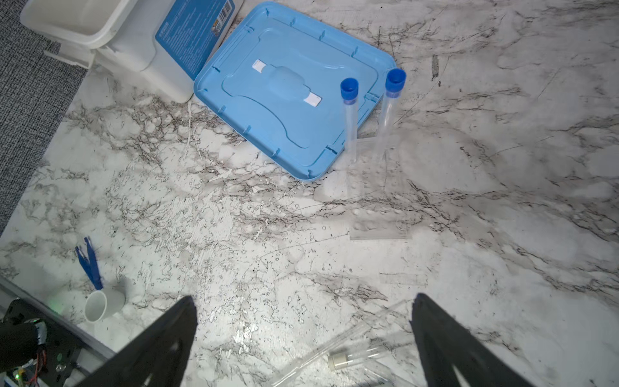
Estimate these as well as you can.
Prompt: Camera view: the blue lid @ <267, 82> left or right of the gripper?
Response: Left.

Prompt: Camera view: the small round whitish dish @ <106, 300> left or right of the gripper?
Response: Left.

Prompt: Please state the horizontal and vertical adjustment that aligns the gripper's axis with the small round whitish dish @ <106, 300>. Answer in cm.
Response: 30 cm to the left, then 22 cm down.

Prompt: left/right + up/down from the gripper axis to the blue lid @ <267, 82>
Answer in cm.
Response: 6 cm to the left, then 7 cm up.

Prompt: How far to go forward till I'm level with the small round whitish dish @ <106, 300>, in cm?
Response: 17 cm.

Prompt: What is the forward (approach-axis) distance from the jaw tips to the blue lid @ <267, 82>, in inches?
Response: 15 in.

